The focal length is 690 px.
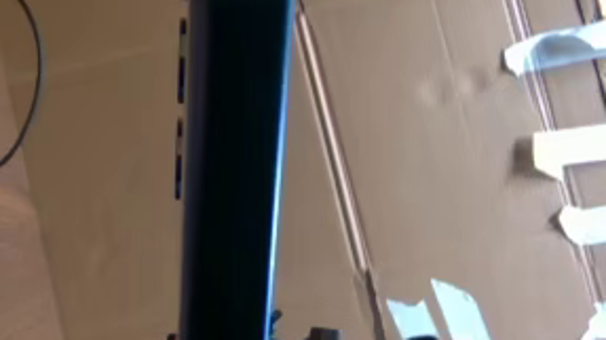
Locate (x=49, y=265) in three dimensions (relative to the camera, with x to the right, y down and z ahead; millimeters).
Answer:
(-360, 136, 939)

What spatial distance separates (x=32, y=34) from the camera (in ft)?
3.117

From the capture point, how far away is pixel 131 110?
3.161 feet

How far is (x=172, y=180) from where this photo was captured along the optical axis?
0.971 metres

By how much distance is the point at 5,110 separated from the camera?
0.890m

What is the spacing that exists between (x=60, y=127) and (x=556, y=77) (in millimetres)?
714

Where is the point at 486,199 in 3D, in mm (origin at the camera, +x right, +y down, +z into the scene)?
(253, 40, 1029)

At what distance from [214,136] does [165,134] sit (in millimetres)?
928

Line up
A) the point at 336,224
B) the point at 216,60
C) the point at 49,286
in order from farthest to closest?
the point at 336,224, the point at 49,286, the point at 216,60

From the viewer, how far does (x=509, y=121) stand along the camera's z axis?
1.033 m

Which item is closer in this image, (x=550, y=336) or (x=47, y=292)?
(x=47, y=292)

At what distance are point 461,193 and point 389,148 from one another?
0.390ft

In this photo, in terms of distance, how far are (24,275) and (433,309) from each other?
1.854ft

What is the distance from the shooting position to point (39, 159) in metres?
0.941

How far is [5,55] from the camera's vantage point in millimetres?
940

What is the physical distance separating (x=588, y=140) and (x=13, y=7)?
0.849 m

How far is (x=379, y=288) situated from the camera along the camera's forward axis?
100.7 cm

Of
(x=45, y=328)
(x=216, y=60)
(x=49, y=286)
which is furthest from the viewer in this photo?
(x=49, y=286)

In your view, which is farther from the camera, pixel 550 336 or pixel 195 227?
pixel 550 336

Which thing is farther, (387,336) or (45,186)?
(387,336)

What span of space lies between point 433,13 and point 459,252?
0.341 meters

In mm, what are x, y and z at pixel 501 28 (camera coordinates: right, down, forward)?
(278, -204, 1032)

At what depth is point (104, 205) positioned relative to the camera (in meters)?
0.955
